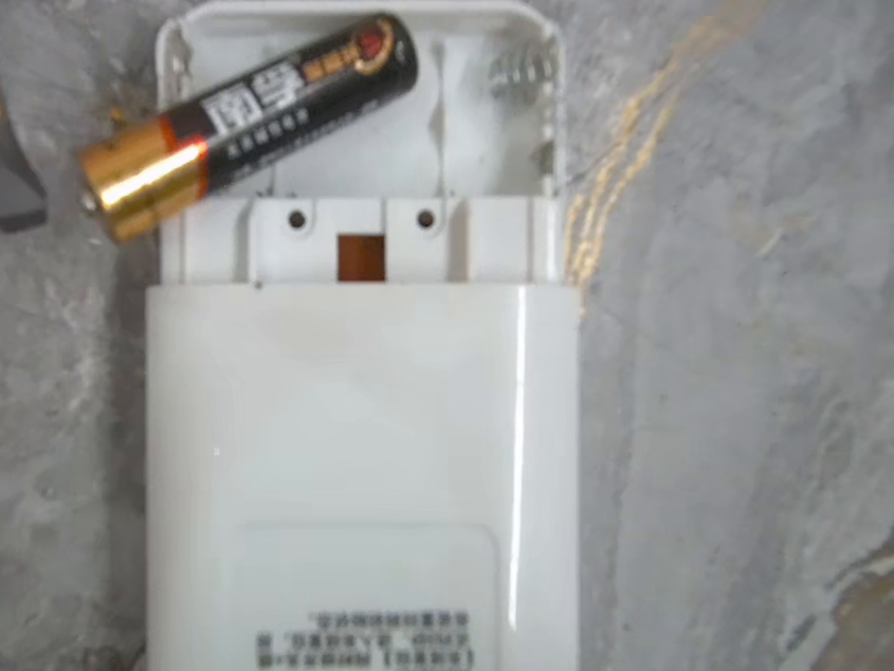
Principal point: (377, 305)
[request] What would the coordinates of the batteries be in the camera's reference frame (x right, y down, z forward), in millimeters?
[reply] (-12, -23, 85)
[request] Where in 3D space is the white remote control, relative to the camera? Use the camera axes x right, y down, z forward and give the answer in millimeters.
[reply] (0, 20, 82)
